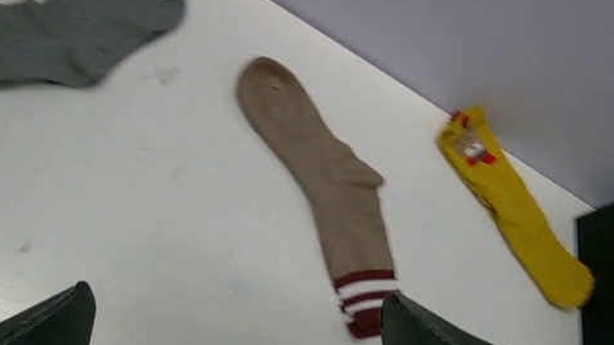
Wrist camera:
For the fingertips to be even with the brown sock located at column 339, row 185, the arm must advance 30 cm.
Depth-wise, along the approach, the maroon-and-white cuff located at column 362, row 290 lies in front of the fingers by 19 cm.
With respect to the fingers, the maroon-and-white cuff located at column 362, row 290 is located on the right.
